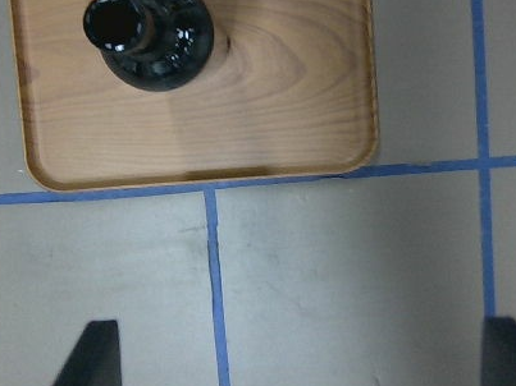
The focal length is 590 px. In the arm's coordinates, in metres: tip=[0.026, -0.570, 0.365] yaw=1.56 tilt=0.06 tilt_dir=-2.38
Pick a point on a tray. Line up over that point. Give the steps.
Tray: at (288, 105)
Where the gripper would land: (281, 158)
Gap right in the image ~ 0.007 m
Gap up in the image ~ 0.046 m
Image right, in the arm's axes = (cos(yaw), sin(yaw)) = (cos(1.56), sin(1.56)) = (0.011, 1.000)
Image up, in the arm's axes = (-sin(yaw), cos(yaw)) = (-1.000, 0.011)
Move = gap right * image right + gap up * image up = 0.007 * (0.011, 1.000) + 0.046 * (-1.000, 0.011) = (-0.046, 0.008) m
Target = tip + move = (0.026, -0.570) + (-0.046, 0.008) = (-0.020, -0.562) m
Distance to move = sqrt((-0.046)**2 + 0.008**2) = 0.047 m
Lined up before moving (within 0.02 m)? 0.047 >= 0.02, so no
